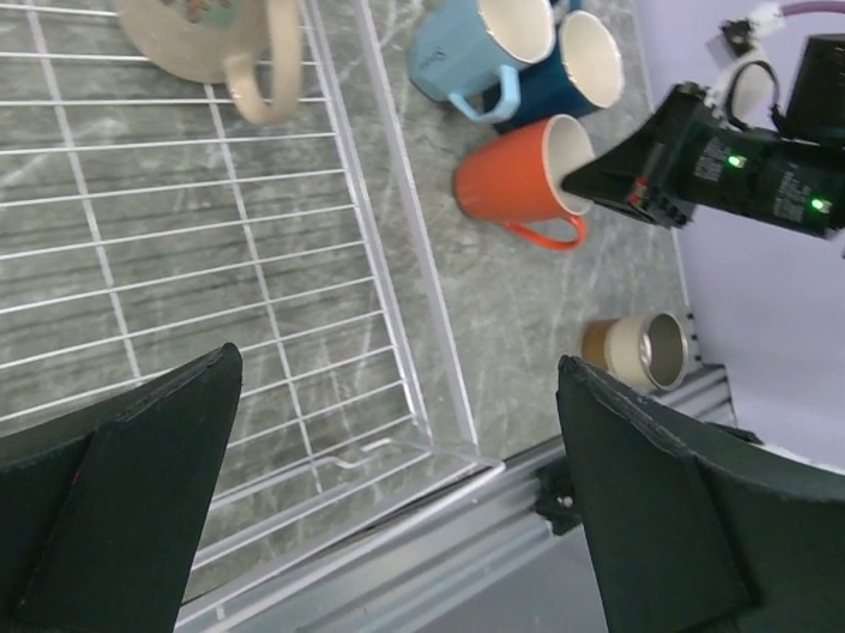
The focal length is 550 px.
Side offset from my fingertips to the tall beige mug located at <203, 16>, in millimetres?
109mm left
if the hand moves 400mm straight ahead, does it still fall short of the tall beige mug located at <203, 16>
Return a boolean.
false
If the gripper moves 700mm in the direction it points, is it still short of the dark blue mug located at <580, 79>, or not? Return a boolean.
false
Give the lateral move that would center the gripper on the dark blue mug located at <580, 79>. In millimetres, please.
138mm right
